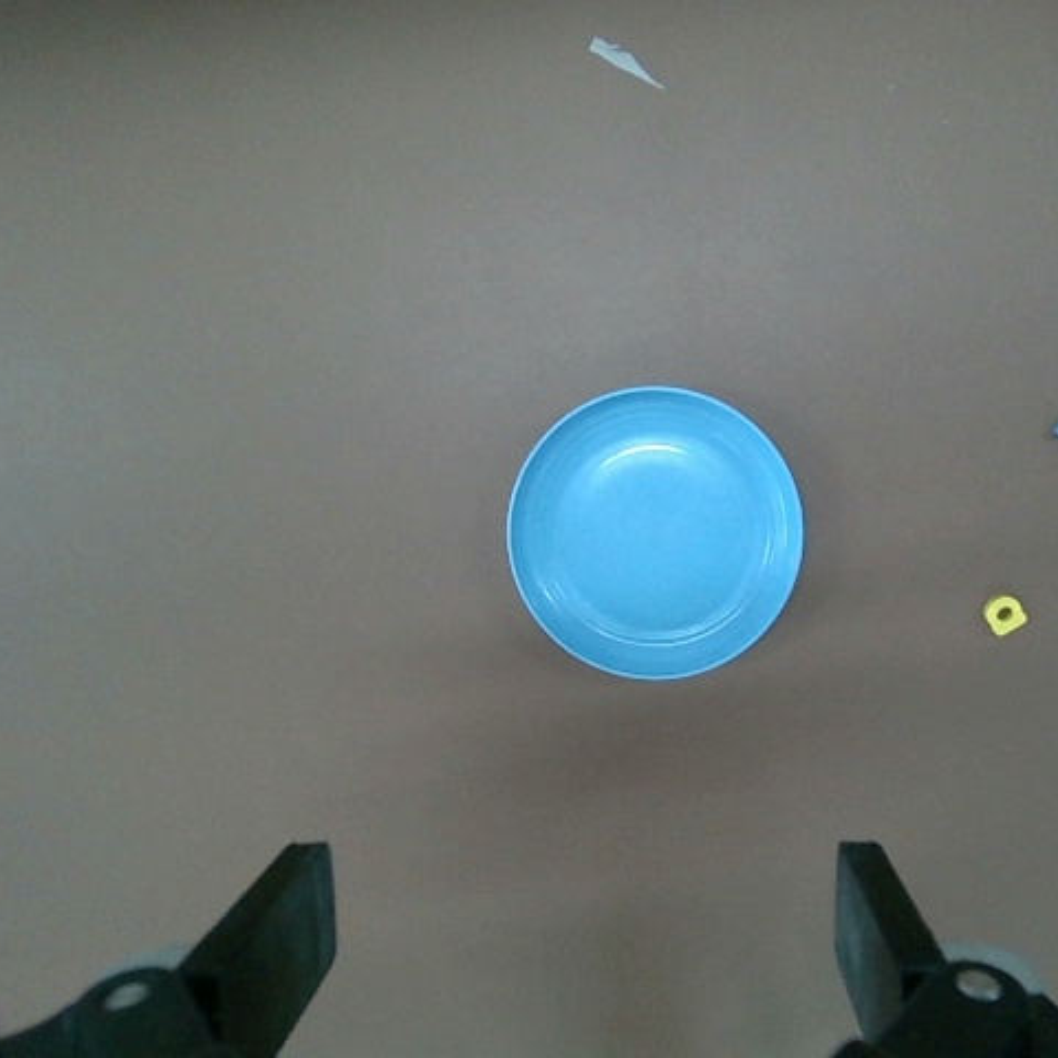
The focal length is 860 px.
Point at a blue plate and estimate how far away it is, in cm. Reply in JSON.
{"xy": [655, 532], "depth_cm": 58.9}
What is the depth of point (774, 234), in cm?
56.5
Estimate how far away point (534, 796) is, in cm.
62.3
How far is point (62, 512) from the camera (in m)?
0.601
